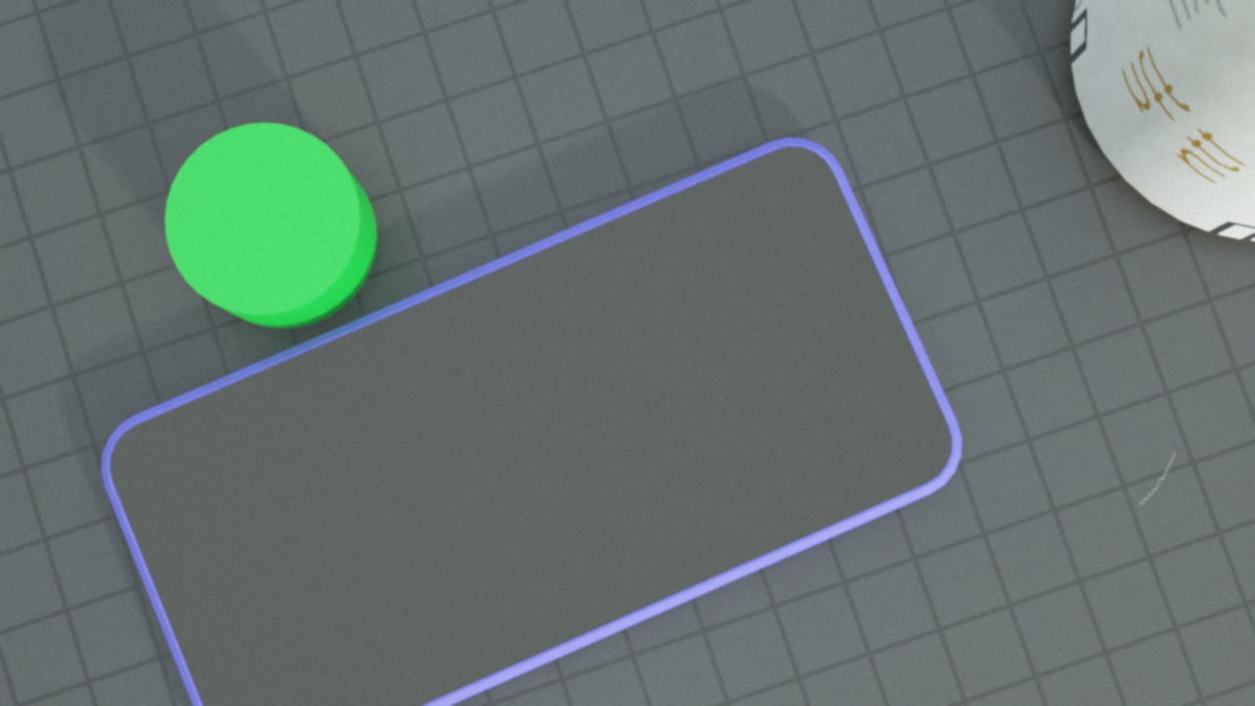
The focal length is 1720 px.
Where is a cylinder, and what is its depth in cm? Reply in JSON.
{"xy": [271, 226], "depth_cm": 31.0}
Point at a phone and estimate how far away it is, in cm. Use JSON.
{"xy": [536, 448], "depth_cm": 31.9}
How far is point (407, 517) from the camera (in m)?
0.318
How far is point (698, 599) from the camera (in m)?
0.324
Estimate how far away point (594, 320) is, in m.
0.321
